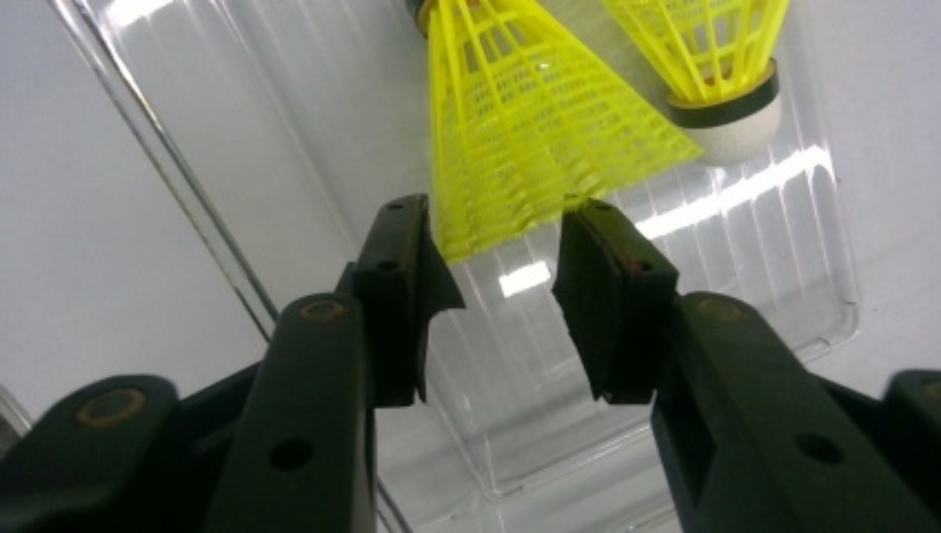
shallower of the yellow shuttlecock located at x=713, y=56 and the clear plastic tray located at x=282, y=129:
The yellow shuttlecock.
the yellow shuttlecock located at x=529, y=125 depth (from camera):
0.115 m.
